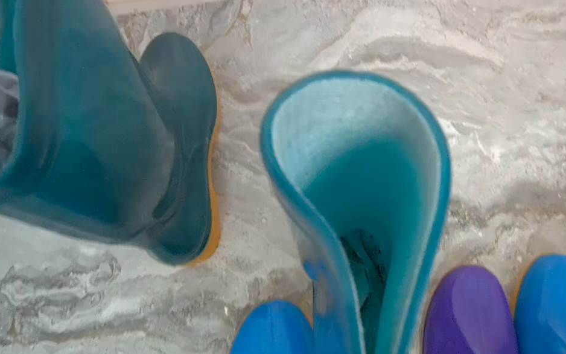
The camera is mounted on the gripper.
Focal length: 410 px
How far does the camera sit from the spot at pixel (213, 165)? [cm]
46 centimeters.
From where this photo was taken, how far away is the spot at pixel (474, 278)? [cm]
34 centimeters.
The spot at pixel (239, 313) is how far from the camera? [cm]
40 centimeters.
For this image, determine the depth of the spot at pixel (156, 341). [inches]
16 inches.
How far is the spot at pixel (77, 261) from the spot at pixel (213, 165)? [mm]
150 millimeters.
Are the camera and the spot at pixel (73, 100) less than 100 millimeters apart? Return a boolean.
False
